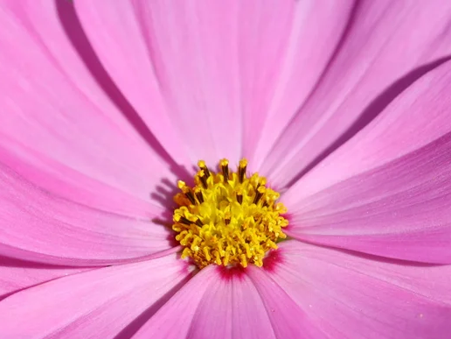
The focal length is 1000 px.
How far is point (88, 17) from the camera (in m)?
0.12
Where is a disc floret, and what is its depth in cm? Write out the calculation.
Location: (227, 217)
Opposite edges: (174, 212), (287, 222)
Span in the image = sqrt((287 - 174)**2 + (222 - 212)**2) = 113 px
Real span ~ 1.4 cm
Depth = focal length * real span / span in the image = 1000 * 1.4 / 113 = 12.4 cm
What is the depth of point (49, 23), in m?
0.12
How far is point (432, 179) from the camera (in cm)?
11.7
